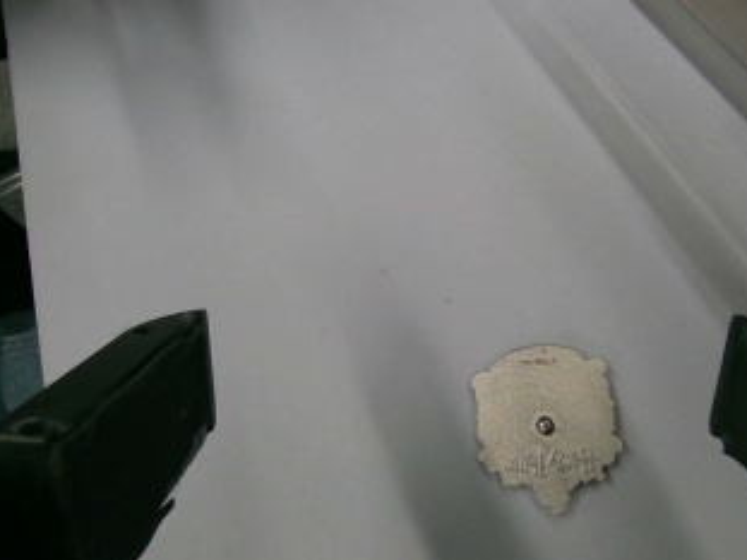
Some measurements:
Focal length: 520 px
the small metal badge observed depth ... 13.4 cm
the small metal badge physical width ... 3.3 cm
